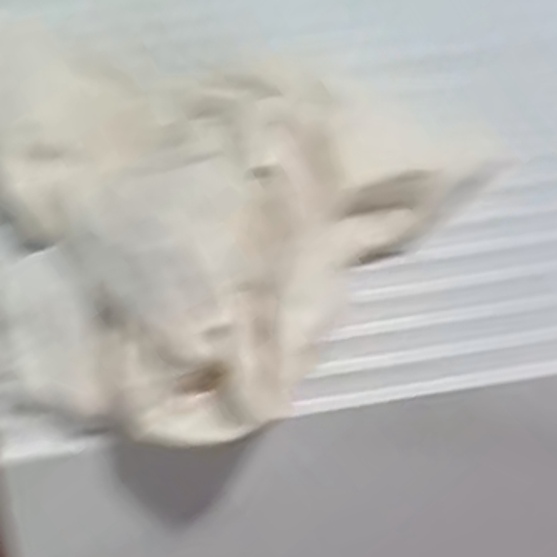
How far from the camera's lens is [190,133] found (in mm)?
454

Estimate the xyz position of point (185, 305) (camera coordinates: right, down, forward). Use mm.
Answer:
(-38, 11, 401)

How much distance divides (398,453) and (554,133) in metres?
0.188

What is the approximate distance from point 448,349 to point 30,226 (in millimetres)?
202

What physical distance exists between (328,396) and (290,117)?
5.06 inches

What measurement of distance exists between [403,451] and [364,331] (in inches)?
2.38

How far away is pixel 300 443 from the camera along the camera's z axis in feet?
1.427

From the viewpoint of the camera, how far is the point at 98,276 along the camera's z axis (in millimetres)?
429

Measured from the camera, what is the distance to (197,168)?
0.419 meters

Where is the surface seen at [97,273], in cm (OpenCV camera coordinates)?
(-8.1, -0.2, 43.0)

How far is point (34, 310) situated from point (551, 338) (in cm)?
24.4

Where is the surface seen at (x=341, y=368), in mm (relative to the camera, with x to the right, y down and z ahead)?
(28, 41, 447)

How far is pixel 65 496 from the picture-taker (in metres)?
0.421

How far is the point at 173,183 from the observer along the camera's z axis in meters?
0.414

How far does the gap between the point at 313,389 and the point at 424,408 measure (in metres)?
0.055

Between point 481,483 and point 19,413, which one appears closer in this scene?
point 19,413

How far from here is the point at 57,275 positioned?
0.434m

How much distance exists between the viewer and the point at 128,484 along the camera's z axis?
42.3 centimetres

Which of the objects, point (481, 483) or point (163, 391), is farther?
point (481, 483)

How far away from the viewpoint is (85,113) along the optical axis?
1.555ft
